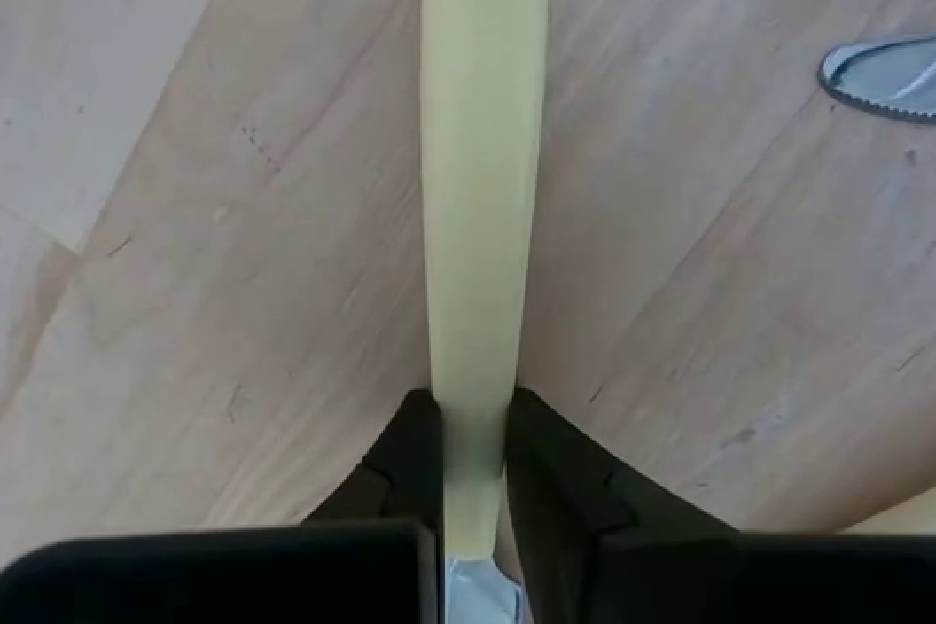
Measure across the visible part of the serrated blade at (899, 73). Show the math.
Real size ~ 1.1 cm
Edges: (899, 39), (899, 119)
Size in pixels = 119 - 39 = 80 px
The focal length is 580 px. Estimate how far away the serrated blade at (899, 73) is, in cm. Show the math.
Distance = focal length * real size / size in pixels = 580 * 1.1 / 80 = 8.0 cm
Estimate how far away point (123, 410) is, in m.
0.109
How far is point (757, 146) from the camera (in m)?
0.088
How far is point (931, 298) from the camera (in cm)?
9.2
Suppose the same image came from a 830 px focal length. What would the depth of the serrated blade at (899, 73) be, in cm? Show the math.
Distance = focal length * real size / size in pixels = 830 * 1.1 / 80 = 11.4 cm
